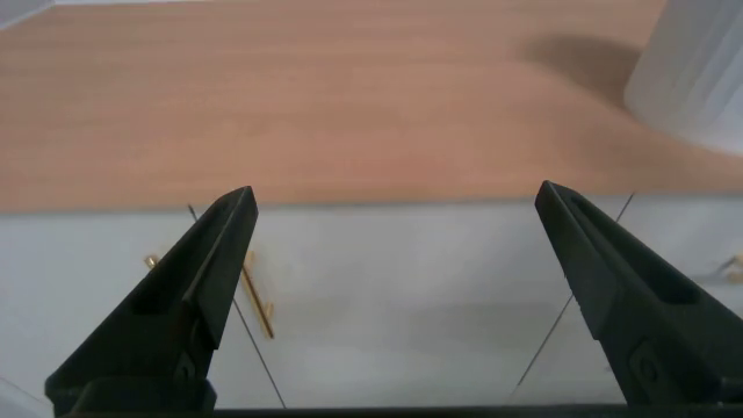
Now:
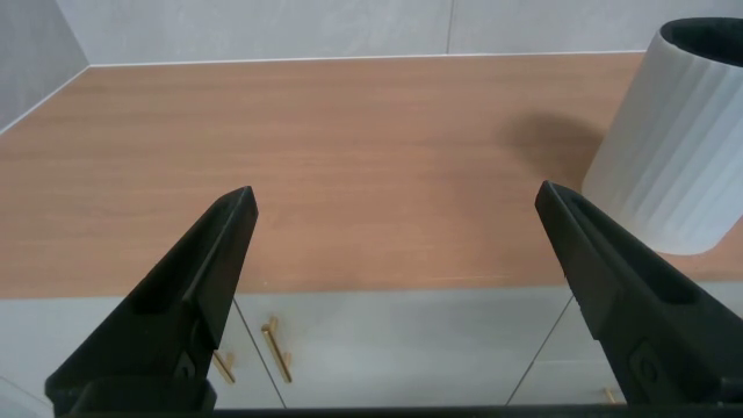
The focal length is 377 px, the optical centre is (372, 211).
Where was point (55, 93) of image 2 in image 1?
[10, 24]
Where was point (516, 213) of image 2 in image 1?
[546, 119]
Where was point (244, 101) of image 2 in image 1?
[225, 28]
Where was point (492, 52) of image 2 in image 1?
out of view
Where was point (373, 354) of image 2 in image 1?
[371, 304]
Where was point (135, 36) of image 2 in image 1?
out of view
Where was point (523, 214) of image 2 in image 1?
[554, 120]
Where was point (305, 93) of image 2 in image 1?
[295, 21]
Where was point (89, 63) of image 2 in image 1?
[55, 1]
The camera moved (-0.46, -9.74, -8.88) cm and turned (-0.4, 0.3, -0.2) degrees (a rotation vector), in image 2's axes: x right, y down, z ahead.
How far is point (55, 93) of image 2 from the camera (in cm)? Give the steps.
In image 1: (10, 24)
Lens distortion: too large to triangulate
Depth ≈ 71.5 cm
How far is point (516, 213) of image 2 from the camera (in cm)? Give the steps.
In image 1: (546, 119)
Lens distortion: small
Without the rotation = (546, 119) rotated by (0.4, -0.3, 0.2) degrees = (544, 117)
Disparity in y = 117 - 213 = -96 px
Pixels from centre = 117 - 211 = -94 px
Depth = (focal length · move down - pixels from centre · move ahead) / disparity = (377 · (-9.74) - (-94) · (-8.88)) / (-96) = (-3671.98 - 834.72) / (-96) = -4506.7 / (-96) = 46.9 cm
